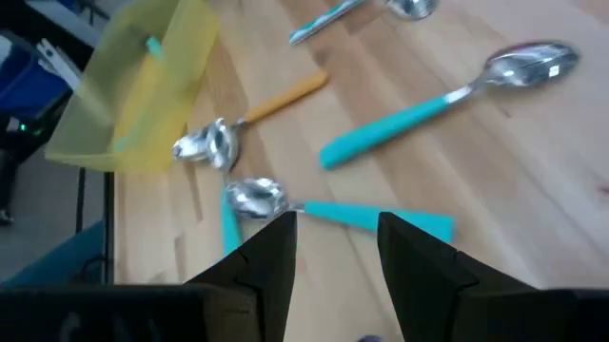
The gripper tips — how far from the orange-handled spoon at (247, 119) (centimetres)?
24.3 cm
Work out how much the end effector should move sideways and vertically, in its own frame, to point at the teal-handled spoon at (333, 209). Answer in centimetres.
0.8 cm right, then 5.3 cm down
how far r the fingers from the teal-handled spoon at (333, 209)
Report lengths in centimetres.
12.6 cm
